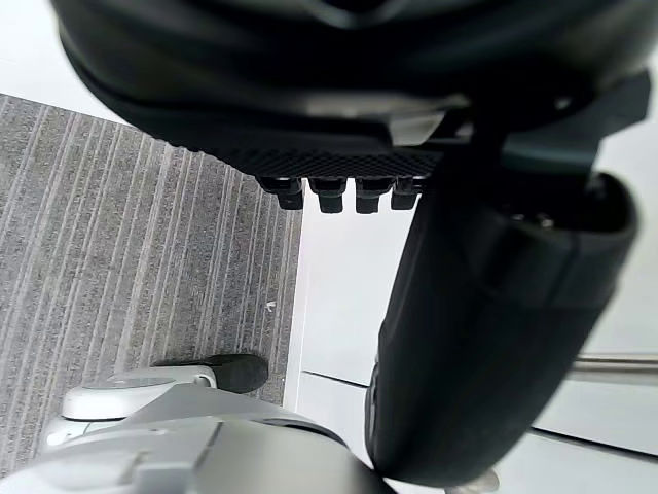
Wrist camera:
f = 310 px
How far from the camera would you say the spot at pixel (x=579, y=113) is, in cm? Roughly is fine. It's 5 cm away.
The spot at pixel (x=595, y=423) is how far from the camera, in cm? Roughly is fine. Maybe 12 cm.
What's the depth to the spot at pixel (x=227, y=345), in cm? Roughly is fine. 59 cm from the camera.
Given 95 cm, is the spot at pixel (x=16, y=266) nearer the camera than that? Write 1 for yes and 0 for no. 1
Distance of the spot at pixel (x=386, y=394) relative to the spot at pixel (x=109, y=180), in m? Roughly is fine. It comes to 0.69 m.
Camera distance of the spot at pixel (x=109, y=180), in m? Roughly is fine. The spot at pixel (x=109, y=180) sits about 0.57 m away.
